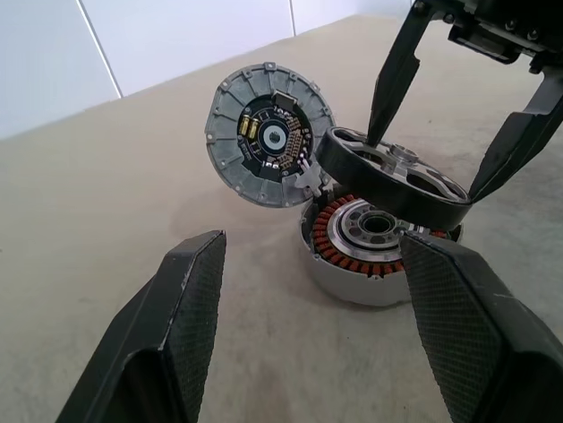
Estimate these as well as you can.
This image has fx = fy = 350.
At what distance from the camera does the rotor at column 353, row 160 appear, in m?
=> about 0.153m
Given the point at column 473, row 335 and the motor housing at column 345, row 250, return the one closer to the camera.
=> the point at column 473, row 335
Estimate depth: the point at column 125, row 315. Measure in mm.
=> about 66mm
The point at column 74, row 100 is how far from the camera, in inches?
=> about 19.9in
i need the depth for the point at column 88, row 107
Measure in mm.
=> about 508mm
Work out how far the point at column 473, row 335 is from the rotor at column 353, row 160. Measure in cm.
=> about 9.9cm
